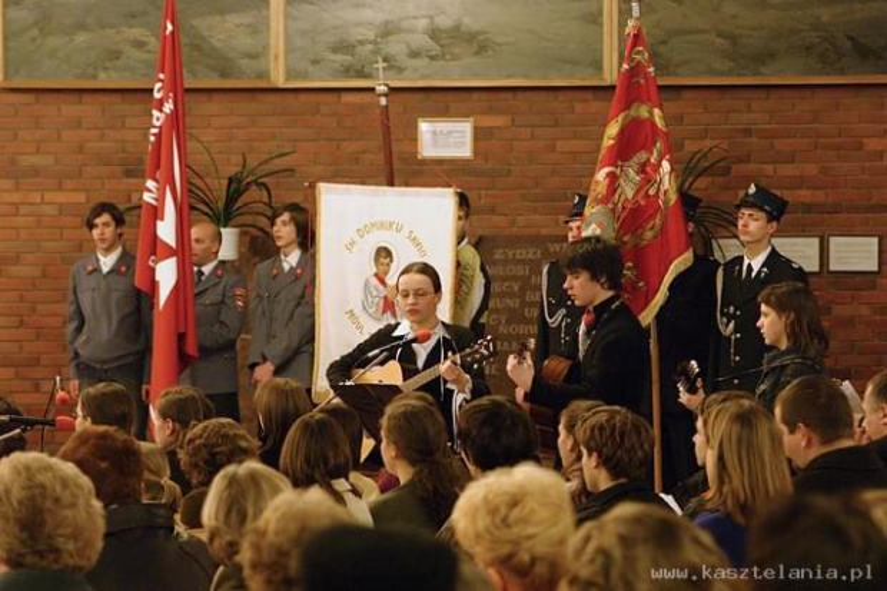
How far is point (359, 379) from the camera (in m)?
9.736
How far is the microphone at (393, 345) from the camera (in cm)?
961.7
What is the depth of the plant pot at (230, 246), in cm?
1341.4
